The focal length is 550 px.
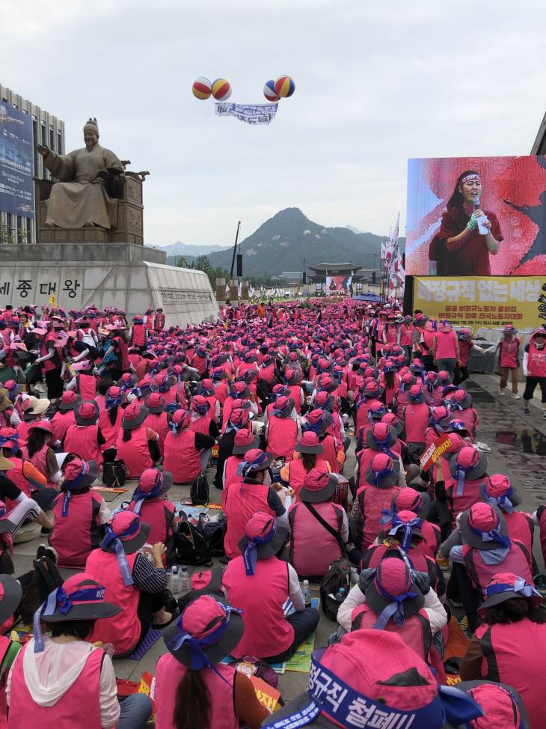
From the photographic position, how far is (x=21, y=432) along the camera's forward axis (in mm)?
6484

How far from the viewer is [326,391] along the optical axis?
8.49m

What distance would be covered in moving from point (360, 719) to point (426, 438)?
568cm

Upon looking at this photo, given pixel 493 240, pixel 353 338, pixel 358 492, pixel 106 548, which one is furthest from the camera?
pixel 493 240

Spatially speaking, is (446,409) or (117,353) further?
(117,353)

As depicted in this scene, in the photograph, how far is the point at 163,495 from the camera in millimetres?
4840

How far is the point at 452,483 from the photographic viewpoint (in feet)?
16.6

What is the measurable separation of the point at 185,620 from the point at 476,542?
2167 mm

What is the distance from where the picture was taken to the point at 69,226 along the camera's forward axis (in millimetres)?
21188

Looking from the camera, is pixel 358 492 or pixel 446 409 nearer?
pixel 358 492

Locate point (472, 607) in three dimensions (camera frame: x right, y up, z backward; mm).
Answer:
(1450, -1766, -4031)

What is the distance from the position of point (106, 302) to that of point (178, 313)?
329 cm

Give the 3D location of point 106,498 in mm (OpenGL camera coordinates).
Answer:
(-2062, -1664, -6867)

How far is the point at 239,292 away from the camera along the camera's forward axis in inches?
1778

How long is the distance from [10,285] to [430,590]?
2208cm

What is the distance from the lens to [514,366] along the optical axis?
1282 centimetres

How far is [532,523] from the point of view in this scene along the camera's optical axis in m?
4.25

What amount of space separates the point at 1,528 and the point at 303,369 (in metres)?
8.84

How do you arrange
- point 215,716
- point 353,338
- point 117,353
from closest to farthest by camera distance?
point 215,716 < point 117,353 < point 353,338

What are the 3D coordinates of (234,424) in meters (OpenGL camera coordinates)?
(-0.46, -0.72, -6.68)

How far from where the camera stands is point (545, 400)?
38.2ft

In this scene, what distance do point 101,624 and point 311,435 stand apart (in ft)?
8.44

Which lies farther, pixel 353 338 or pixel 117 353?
pixel 353 338
